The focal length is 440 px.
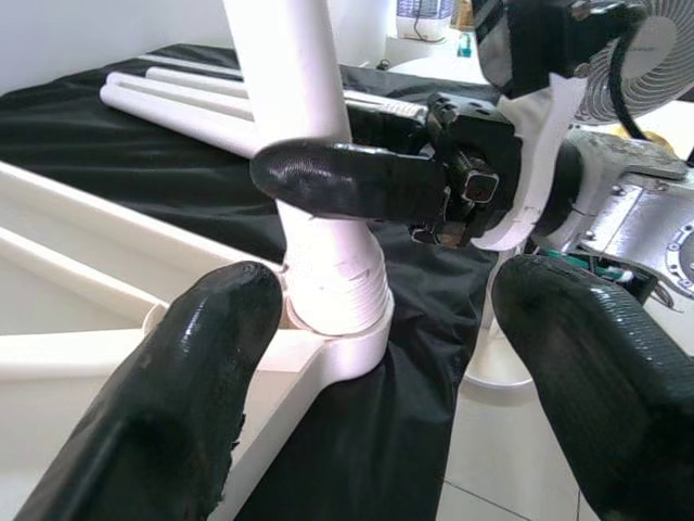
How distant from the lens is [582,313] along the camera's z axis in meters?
0.071

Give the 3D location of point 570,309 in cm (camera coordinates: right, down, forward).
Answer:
(3.7, 0.8, 7.4)

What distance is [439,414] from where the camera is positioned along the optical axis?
0.732ft

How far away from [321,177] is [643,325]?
0.107 m

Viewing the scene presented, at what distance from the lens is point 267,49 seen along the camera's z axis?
14.8cm

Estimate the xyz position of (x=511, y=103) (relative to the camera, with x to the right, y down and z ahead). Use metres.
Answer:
(0.061, -0.061, 0.168)

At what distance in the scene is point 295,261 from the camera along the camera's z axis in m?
0.198

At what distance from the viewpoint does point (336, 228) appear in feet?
0.580

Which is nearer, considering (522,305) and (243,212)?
(522,305)

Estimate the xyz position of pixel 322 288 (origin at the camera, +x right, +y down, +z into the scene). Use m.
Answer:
(-0.013, 0.012, 0.199)

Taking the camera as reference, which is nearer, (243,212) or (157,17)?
(243,212)

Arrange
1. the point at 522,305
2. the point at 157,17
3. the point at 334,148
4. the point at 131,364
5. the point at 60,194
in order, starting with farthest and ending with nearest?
1. the point at 157,17
2. the point at 60,194
3. the point at 334,148
4. the point at 522,305
5. the point at 131,364

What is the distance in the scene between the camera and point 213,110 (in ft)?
1.510

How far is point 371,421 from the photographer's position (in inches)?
8.18

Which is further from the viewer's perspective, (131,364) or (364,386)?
(364,386)

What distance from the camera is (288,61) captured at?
14.9 cm

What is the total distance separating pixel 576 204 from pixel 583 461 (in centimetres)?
14.5

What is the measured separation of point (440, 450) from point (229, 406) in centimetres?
16.7

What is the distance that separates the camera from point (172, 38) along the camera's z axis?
2.662ft

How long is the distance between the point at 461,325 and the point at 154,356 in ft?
0.746

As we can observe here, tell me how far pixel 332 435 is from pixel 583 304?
0.154 m

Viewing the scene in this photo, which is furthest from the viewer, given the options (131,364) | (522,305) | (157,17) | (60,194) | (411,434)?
(157,17)
